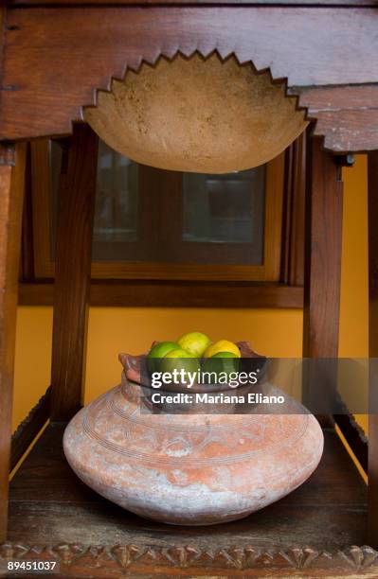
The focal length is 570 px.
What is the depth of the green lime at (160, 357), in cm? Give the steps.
Endpoints: (167, 341), (151, 373)
Real size ≈ 5.9 cm
Size in the image = sqrt((167 - 151)^2 + (373 - 341)^2) = 36 px
Depth = focal length * real size / size in the image = 570 * 5.9 / 36 = 93.4 cm
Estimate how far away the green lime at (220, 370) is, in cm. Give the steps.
Endpoints: (201, 368), (239, 368)
Real size ≈ 6.1 cm
Size in the image = 239 - 201 = 38 px
Depth = focal length * real size / size in the image = 570 * 6.1 / 38 = 91.5 cm
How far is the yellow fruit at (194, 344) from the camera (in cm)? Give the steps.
Endpoints: (181, 335), (205, 352)
Real size ≈ 5.1 cm
Size in the image = sqrt((205 - 181)^2 + (352 - 335)^2) = 29 px
Depth = focal length * real size / size in the image = 570 * 5.1 / 29 = 100.2 cm
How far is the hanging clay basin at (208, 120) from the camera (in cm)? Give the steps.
Endpoints: (82, 114), (306, 114)
Real size ≈ 32.5 cm
Size in the image = 306 - 82 = 224 px
Depth = focal length * real size / size in the image = 570 * 32.5 / 224 = 82.7 cm
